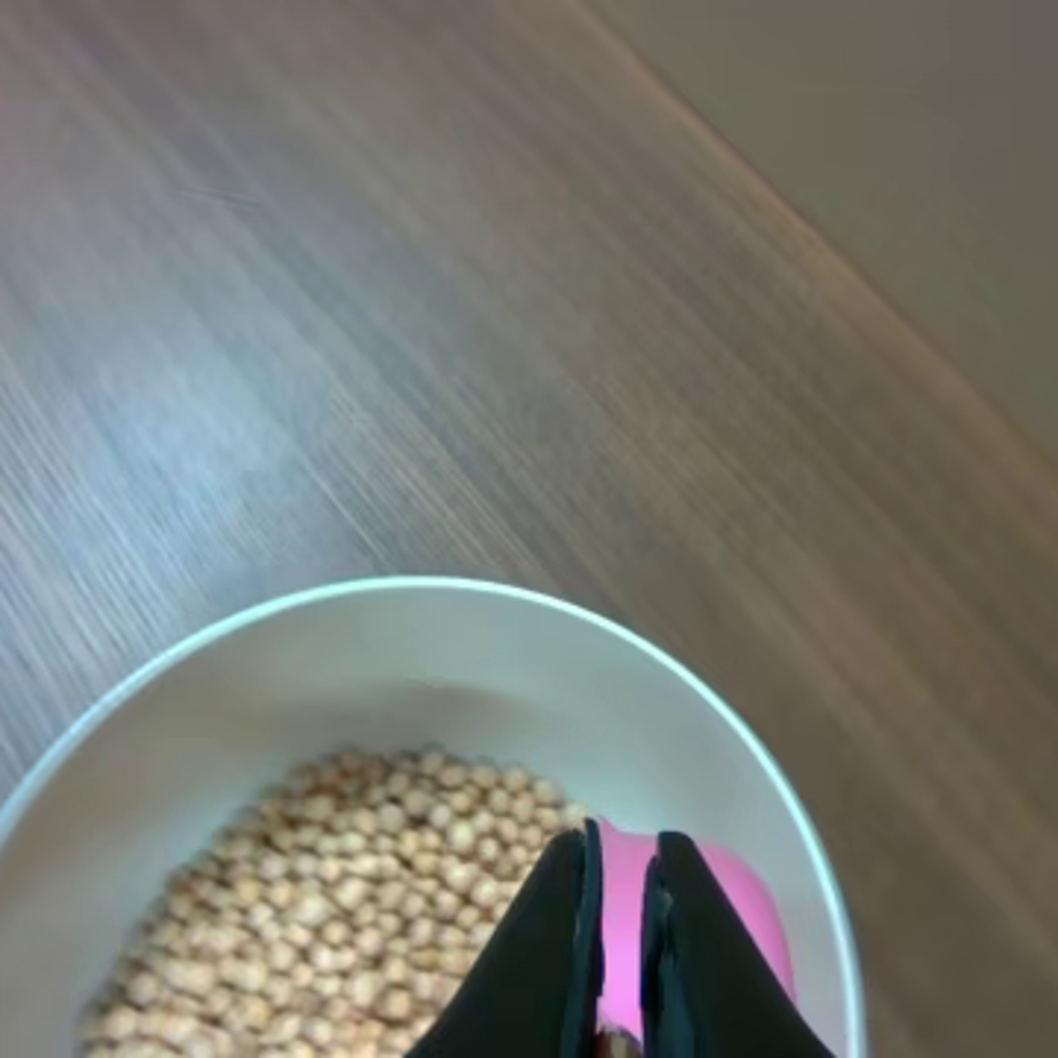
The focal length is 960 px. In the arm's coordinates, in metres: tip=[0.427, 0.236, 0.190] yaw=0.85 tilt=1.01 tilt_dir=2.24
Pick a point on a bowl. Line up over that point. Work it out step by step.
Bowl: at (395, 662)
Where the gripper would land: (425, 1029)
Gap right in the image ≈ -0.023 m
Gap up in the image ≈ 0.073 m
Image right, in the arm's axes = (cos(yaw), sin(yaw)) = (cos(0.85), sin(0.85)) = (0.660, 0.751)
Image up, in the arm's axes = (-sin(yaw), cos(yaw)) = (-0.751, 0.660)
Move = gap right × image right + gap up × image up = -0.023 × (0.660, 0.751) + 0.073 × (-0.751, 0.660) = (-0.070, 0.031) m
New position = tip + move = (0.427, 0.236) + (-0.070, 0.031) = (0.357, 0.267) m
Length of the move = √((-0.070)² + 0.031²) = 0.077 m
Lined up already (within 0.02 m)? 0.077 ≥ 0.02, so no
